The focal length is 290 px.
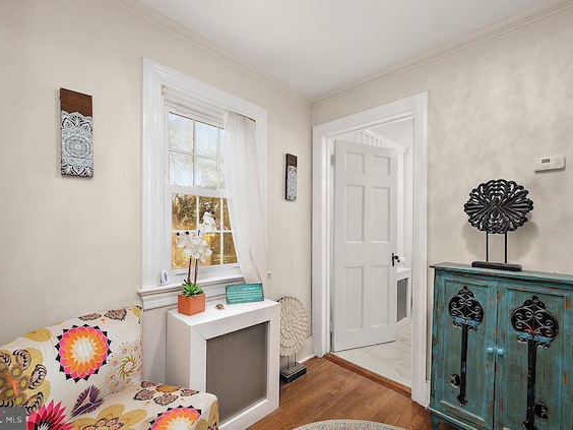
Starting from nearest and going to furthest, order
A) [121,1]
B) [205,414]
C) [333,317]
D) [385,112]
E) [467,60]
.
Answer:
[205,414] < [121,1] < [467,60] < [385,112] < [333,317]

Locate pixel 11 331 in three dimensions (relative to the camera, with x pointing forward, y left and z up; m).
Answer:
(1.37, 1.31, -0.56)

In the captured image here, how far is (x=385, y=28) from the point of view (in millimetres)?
2001

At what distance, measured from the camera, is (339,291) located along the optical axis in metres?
3.10

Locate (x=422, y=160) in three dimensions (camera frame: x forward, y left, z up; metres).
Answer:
(2.31, -1.06, 0.43)

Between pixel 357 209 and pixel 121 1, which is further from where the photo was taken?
pixel 357 209

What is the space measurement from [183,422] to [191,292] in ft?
2.45

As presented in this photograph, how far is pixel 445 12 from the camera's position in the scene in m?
1.86

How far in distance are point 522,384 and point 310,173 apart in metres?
2.27

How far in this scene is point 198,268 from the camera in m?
2.20

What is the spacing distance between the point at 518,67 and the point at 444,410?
224 centimetres

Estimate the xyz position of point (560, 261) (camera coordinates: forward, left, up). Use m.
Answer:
(1.75, -1.61, -0.28)

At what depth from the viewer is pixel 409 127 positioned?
383cm

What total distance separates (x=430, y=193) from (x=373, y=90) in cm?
107

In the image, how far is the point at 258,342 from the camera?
2122 millimetres

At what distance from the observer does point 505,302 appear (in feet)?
5.55

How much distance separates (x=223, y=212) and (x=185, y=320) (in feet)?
3.01

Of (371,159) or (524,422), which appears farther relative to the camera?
(371,159)

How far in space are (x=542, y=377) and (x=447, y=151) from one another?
58.2 inches

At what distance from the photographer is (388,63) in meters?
2.44

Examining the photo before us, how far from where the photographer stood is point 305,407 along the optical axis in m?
2.20

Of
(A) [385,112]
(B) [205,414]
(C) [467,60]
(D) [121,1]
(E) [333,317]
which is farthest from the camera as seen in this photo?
(E) [333,317]

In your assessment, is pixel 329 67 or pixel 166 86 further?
pixel 329 67
